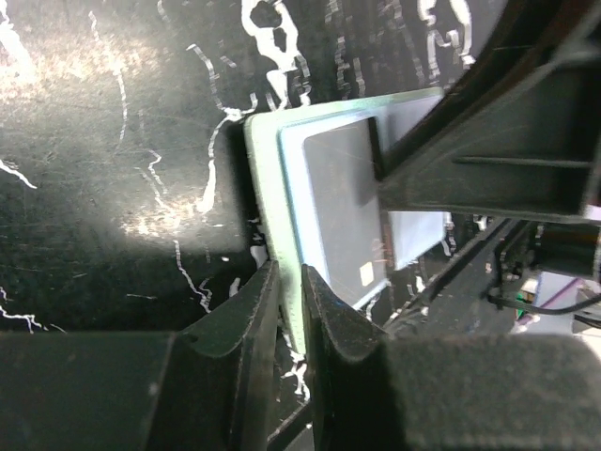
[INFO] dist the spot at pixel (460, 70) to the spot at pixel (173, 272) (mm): 240
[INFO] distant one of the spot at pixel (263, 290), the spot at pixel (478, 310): spot at pixel (478, 310)
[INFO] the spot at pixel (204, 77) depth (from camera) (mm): 133
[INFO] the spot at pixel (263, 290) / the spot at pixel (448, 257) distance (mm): 214
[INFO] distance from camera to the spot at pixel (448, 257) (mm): 281
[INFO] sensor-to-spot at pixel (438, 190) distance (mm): 162
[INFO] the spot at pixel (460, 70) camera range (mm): 257
